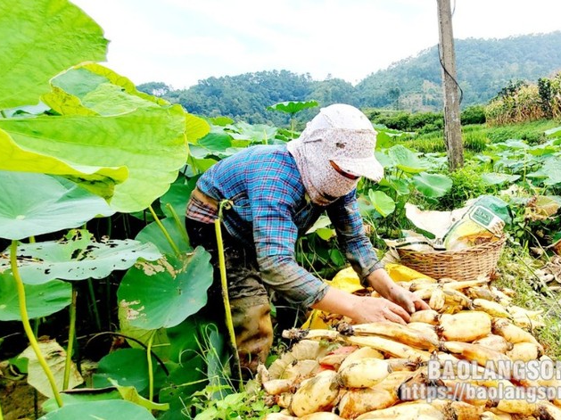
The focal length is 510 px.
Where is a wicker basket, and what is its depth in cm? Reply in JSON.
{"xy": [455, 261], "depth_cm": 188.3}
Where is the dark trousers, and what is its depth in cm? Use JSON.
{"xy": [239, 294], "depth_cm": 175.7}
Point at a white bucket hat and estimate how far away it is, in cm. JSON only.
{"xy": [345, 140], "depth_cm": 147.4}
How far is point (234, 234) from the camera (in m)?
1.724
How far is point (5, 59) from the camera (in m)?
0.702
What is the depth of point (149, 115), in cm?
76.4
